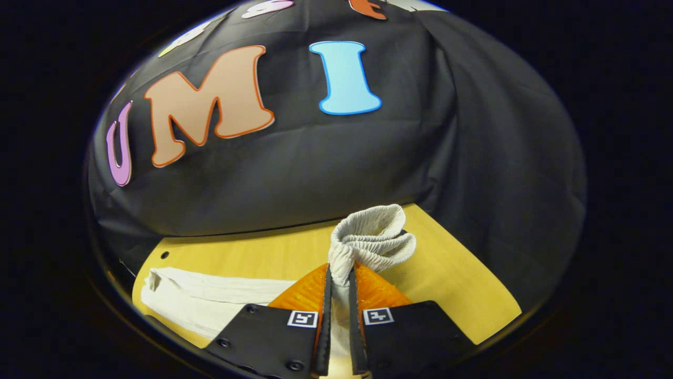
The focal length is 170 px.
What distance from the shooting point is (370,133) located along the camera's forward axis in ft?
1.43

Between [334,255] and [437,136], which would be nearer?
[334,255]

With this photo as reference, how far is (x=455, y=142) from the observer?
53.4 centimetres

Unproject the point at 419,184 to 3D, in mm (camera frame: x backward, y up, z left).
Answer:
(-583, 39, -312)

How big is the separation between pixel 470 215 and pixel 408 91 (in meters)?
0.58

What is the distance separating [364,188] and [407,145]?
0.21m

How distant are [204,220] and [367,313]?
598 millimetres

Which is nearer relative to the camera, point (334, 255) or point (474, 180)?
point (334, 255)

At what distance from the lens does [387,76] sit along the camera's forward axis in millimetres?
356

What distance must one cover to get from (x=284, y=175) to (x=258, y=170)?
0.07 meters

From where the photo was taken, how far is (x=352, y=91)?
1.195 ft

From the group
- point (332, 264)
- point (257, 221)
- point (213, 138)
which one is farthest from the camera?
point (257, 221)

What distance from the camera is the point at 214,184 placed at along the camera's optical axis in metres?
0.40

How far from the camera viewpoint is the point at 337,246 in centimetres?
13.4

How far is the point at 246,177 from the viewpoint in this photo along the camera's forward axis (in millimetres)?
413

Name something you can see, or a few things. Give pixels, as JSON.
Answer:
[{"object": "legs", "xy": [210, 300]}, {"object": "gathered elastic waistband", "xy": [373, 237]}]

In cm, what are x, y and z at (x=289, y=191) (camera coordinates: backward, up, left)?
(-46.2, 0.6, 13.4)

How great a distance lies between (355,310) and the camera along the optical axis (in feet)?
0.23
